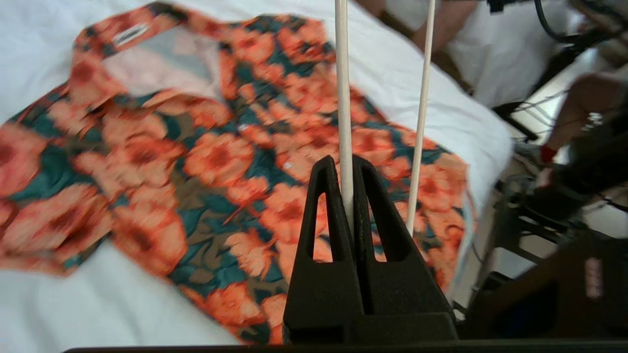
Along the viewing direction, how far away is pixel 96,73 in cm? 46.6 cm.
Distance of pixel 197,35 from the lens in cm? 58.4 cm.
what depth is pixel 309,106 at
(Unit: cm) 59.4 cm.
how far away is pixel 12,32 from the camera in this shot
(Unit: cm) 49.7 cm.
Please tell me whether pixel 522,99 or pixel 252,185 is farther from the camera. Pixel 522,99.
Estimate how far from the lens pixel 470,86 is. (Unit: cm) 134.2 cm.
